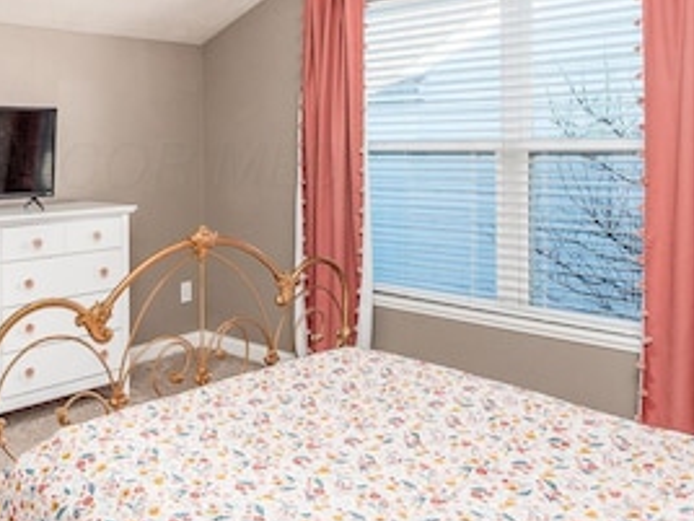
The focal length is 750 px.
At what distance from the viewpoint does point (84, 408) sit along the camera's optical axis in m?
3.57

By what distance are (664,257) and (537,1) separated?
1.16 m

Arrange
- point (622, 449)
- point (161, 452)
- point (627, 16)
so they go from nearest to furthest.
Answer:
point (161, 452)
point (622, 449)
point (627, 16)

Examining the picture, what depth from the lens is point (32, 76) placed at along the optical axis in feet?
11.8

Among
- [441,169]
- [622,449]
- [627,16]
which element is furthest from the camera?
[441,169]

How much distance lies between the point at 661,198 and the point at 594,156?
1.34 ft

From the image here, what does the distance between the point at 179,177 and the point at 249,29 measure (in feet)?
3.20

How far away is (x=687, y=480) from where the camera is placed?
6.04 feet

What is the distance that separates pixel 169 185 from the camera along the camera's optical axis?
4.39 m

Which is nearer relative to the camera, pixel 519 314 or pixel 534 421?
pixel 534 421

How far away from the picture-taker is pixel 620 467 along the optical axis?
1.89 m

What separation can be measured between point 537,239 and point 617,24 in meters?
0.94

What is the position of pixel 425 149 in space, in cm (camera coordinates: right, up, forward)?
(35, 55, 376)

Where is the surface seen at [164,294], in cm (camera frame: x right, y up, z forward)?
(-111, -20, 445)

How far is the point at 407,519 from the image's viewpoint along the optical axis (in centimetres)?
155

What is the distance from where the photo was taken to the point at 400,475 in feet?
5.74

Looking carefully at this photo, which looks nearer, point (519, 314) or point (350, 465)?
point (350, 465)

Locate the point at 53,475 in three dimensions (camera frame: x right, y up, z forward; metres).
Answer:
(-0.63, -0.46, 1.57)

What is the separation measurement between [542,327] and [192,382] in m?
1.72

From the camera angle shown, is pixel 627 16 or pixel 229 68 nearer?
pixel 627 16

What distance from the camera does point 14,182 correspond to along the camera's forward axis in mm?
3331

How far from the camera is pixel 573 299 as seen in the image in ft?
11.4

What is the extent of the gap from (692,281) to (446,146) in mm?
1176
